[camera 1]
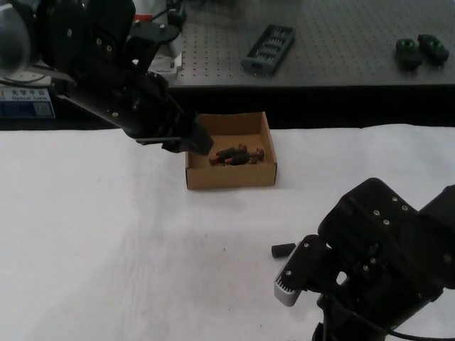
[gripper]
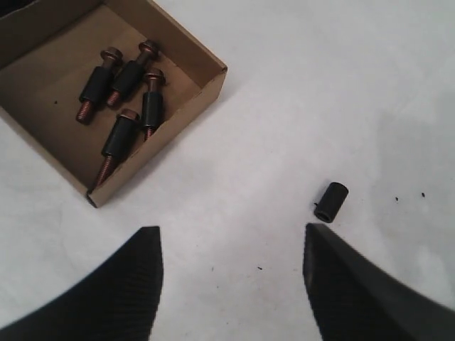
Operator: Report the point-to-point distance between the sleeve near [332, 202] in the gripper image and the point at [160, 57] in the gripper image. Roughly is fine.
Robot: 8 in
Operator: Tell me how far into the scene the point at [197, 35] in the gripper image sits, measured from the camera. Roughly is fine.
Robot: 14 in
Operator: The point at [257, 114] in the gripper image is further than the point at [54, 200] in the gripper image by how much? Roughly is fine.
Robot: 3 in
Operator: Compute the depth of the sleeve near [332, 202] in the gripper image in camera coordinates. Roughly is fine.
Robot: 12 in
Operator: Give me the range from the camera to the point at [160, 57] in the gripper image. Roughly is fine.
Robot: 13 in
